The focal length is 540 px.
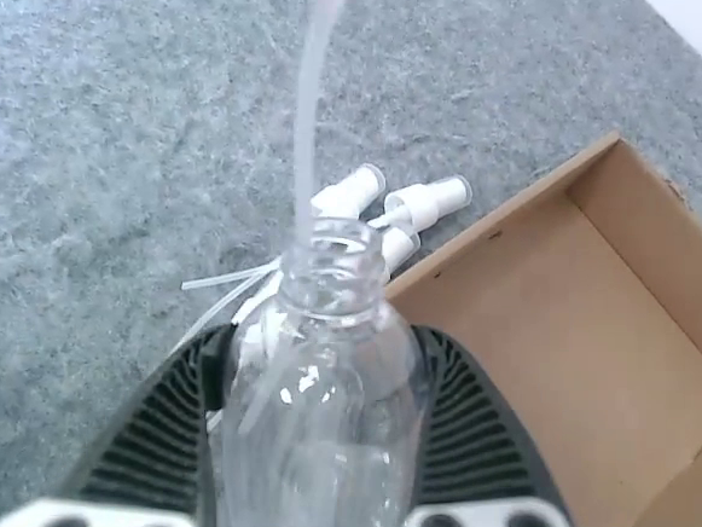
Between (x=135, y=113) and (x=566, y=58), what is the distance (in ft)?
0.840

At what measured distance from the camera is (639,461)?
0.266 meters

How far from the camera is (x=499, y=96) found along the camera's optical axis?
1.042 feet

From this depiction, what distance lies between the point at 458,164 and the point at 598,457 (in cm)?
16.1

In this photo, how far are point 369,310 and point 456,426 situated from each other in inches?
1.24

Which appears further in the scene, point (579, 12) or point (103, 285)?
point (579, 12)

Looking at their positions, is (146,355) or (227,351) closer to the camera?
(227,351)

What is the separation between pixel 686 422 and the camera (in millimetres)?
278

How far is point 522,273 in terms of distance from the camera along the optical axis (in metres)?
0.290

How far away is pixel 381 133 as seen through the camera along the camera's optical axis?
0.956ft

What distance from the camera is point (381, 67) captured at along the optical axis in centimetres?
30.7

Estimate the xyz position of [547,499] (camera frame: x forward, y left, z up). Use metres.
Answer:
(0.082, -0.029, -0.035)

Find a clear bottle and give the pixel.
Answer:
(314,413)

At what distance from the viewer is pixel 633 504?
0.847 ft

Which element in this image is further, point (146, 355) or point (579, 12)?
point (579, 12)

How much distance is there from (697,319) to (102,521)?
30.2cm

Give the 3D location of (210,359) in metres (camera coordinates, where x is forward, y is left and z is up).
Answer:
(0.114, 0.029, -0.020)

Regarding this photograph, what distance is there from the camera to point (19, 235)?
0.237 m
